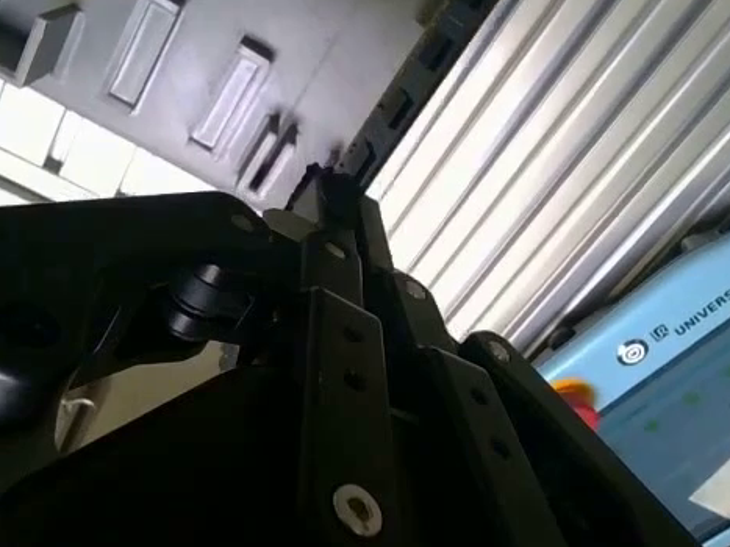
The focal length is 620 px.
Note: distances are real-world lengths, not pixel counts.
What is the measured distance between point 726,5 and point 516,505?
315 millimetres

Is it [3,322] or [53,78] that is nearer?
[3,322]

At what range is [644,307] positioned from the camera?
0.342m

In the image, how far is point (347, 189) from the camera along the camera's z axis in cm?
15.6

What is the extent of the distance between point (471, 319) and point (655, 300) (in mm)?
101

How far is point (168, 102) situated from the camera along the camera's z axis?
0.291 metres

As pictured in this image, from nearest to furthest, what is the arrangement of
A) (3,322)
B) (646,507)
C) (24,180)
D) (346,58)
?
1. (3,322)
2. (646,507)
3. (346,58)
4. (24,180)

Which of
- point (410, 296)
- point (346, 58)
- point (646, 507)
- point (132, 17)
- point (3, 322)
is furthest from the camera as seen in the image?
point (346, 58)

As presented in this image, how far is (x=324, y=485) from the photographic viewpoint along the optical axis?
0.212 ft

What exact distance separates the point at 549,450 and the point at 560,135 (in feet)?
0.847

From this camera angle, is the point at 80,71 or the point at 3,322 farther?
the point at 80,71

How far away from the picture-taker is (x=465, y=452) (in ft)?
0.264

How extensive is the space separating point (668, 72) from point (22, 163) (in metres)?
0.335

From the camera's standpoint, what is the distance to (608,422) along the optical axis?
0.386 metres

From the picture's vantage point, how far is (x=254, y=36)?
28.0 centimetres

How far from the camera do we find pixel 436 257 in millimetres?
359

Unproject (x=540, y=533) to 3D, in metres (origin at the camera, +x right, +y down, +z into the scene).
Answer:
(0.019, 0.029, 0.072)

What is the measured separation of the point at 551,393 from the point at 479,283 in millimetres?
262

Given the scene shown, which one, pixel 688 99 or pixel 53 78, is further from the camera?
pixel 688 99

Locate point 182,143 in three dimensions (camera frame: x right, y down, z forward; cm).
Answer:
(-9.2, -6.5, 30.1)

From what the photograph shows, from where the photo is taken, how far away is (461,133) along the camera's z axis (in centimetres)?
32.2

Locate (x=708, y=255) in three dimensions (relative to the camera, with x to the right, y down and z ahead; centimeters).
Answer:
(17.7, -1.0, 33.2)

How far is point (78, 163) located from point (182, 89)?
7.2 centimetres
